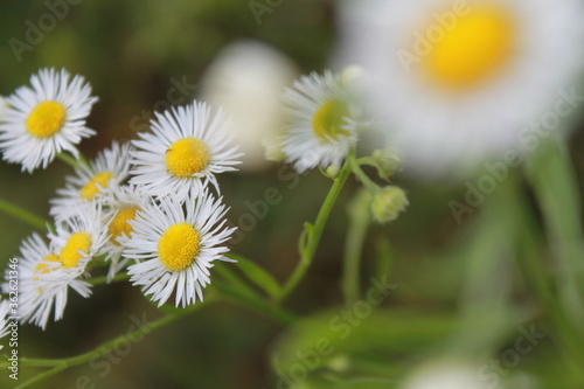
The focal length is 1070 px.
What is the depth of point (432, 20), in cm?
15.5
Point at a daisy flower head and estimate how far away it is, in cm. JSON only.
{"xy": [176, 247], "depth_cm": 13.9}
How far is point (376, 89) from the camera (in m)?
0.149
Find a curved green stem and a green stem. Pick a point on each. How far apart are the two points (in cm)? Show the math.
Curved green stem: pixel (315, 233), depth ≈ 14.9 cm
Green stem: pixel (105, 346), depth ≈ 14.7 cm
Difference across the image ≈ 3.3 cm
Depth difference = 14.9 − 14.7 = 0.2 cm
Total distance = √(difference across the image² + depth difference²) = √(3.3² + 0.2²) = 3.3 cm
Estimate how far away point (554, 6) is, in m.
0.142
